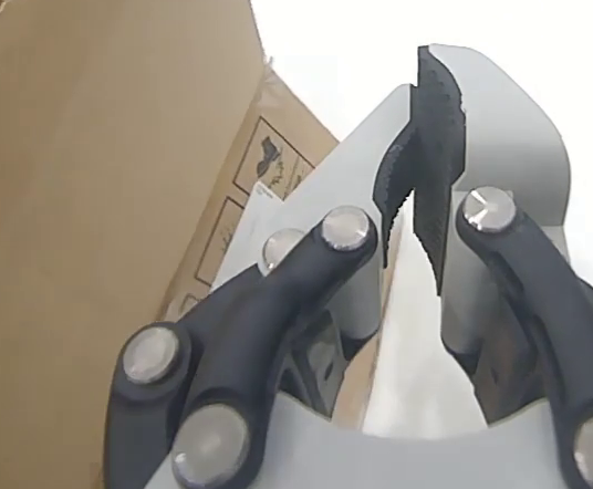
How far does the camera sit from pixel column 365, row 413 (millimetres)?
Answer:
approximately 323 millimeters
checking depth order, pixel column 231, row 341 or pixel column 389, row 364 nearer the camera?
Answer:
pixel column 231, row 341
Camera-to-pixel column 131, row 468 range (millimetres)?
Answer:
approximately 78 millimeters
